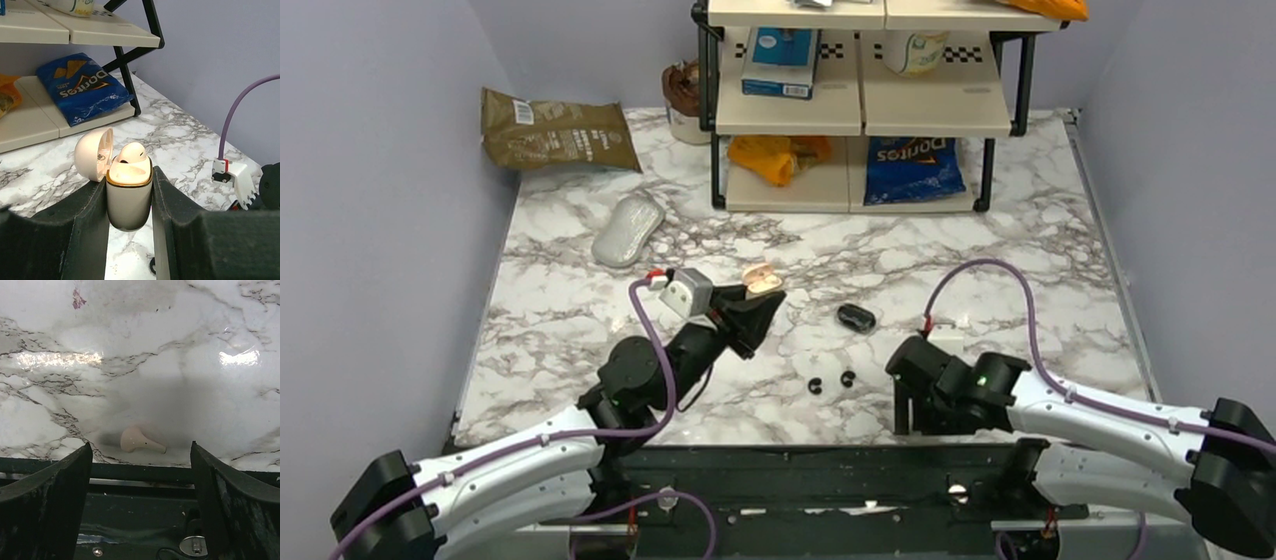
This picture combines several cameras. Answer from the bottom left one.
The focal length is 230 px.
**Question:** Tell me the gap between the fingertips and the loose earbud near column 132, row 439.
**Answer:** 13 millimeters

